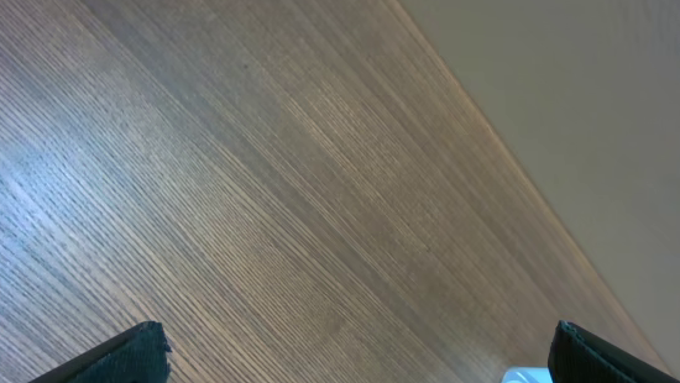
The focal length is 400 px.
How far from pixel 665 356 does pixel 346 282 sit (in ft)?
1.537

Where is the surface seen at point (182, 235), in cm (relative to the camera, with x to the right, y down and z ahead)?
(-10.0, 2.8, 25.9)

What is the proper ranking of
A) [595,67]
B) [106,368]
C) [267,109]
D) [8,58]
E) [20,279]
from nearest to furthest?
[106,368] < [20,279] < [8,58] < [267,109] < [595,67]

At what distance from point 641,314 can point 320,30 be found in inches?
19.67

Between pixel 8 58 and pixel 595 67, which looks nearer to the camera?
pixel 8 58

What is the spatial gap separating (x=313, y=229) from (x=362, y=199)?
5.4cm

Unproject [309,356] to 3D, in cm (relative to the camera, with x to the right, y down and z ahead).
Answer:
(-2.1, 11.3, 27.4)

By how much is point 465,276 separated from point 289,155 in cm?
19.4

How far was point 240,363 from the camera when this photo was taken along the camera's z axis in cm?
25.2

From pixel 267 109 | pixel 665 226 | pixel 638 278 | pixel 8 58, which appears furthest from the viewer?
pixel 638 278

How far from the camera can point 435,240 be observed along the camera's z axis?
1.181ft

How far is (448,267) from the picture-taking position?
35.8cm

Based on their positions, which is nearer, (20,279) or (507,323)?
(20,279)

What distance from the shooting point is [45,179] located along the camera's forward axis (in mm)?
234

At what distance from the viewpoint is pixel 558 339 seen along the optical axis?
0.089 meters

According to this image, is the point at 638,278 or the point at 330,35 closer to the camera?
the point at 330,35

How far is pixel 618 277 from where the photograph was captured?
0.459 meters

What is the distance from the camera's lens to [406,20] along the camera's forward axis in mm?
434

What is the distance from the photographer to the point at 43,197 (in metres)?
0.231

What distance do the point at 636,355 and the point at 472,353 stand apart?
277 millimetres

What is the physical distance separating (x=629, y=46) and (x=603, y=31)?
0.025 m

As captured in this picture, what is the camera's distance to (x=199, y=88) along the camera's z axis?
29.6 cm

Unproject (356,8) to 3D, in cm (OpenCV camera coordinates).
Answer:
(1.7, -18.2, 40.1)
